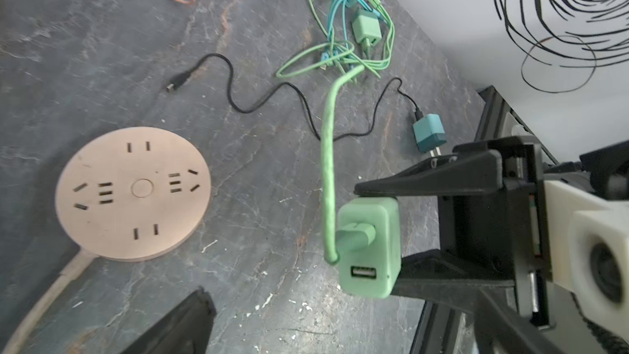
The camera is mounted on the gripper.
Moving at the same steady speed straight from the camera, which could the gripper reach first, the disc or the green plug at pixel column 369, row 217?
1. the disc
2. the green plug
2.
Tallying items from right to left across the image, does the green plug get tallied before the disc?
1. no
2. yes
2.
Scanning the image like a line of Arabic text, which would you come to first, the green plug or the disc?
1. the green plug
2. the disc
1.
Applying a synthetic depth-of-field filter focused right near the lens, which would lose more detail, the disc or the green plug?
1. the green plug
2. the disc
2.
